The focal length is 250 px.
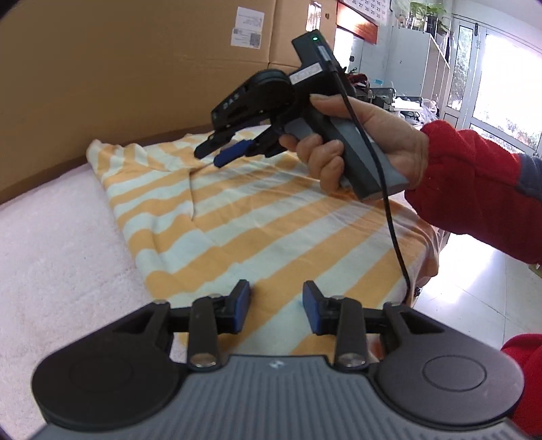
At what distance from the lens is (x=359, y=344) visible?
0.226 ft

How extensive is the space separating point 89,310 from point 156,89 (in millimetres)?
372

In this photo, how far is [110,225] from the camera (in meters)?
0.20

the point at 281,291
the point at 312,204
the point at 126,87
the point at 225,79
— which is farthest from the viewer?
the point at 225,79

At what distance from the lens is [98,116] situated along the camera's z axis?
29.8 centimetres

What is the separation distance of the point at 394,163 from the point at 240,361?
0.20 meters

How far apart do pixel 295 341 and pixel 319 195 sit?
0.18m

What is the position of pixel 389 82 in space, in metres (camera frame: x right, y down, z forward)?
(0.542, -0.700, 1.008)

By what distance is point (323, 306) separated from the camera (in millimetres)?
105

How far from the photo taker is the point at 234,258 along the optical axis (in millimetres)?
189

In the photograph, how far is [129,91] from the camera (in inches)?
12.44

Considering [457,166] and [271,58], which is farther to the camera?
[271,58]

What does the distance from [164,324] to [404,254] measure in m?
0.20

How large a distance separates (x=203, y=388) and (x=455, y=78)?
2546mm

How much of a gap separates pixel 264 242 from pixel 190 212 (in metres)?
0.08

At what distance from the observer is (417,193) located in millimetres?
217

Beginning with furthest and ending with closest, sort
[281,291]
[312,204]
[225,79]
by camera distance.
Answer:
1. [225,79]
2. [312,204]
3. [281,291]

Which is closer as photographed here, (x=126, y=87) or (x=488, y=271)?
(x=126, y=87)

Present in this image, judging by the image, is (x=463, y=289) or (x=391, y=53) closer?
(x=391, y=53)

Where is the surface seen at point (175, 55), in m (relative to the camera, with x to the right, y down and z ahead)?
(-0.174, -0.291, 0.334)

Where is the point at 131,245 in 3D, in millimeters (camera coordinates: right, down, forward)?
(-123, 17, 187)

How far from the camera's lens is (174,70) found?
350 mm

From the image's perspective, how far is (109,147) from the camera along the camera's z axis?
0.33 meters
